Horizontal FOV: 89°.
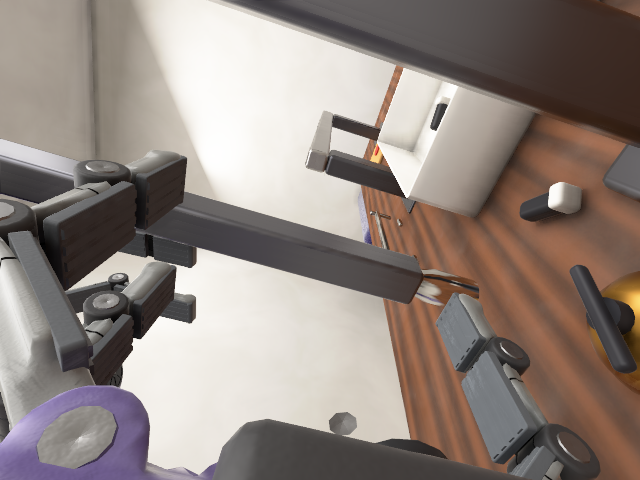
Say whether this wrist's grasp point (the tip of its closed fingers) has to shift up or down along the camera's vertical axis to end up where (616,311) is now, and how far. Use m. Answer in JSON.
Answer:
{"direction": "down", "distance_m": 0.020}

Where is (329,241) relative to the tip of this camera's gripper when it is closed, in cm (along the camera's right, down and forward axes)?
(0.8, -1.4, 5.5)

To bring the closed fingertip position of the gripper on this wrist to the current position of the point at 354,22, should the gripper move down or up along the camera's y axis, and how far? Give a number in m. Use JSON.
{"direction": "up", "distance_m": 0.107}

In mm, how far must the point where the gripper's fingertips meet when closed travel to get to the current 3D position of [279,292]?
1941

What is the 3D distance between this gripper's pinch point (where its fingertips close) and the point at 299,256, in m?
0.051

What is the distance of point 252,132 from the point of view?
222.7 centimetres

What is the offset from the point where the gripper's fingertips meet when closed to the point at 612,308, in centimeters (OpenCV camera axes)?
(14.7, 1.9, 0.9)

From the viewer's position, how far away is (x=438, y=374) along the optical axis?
38.1cm

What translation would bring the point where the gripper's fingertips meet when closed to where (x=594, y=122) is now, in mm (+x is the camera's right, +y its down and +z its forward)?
(131, -70, 0)

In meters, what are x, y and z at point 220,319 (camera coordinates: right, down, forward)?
(-0.524, 0.418, 1.721)

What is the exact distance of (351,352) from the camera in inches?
70.42

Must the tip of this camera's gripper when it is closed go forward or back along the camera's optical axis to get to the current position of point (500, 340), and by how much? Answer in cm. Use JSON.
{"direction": "back", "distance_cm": 2.5}

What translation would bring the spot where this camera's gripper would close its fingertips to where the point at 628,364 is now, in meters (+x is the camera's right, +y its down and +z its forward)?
(0.139, 0.040, -0.008)

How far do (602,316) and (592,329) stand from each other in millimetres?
22

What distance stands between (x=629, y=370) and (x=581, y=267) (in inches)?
2.21

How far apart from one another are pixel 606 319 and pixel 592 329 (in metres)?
0.022

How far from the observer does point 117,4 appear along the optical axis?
1.924 m

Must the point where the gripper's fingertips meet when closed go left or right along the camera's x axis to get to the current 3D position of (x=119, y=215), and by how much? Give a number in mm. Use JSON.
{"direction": "left", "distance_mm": 56}

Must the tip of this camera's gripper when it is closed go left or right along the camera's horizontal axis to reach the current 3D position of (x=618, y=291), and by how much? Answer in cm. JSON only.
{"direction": "right", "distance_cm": 15.7}

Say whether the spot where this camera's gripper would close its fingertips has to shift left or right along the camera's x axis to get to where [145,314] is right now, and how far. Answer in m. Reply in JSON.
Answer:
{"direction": "left", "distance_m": 0.070}
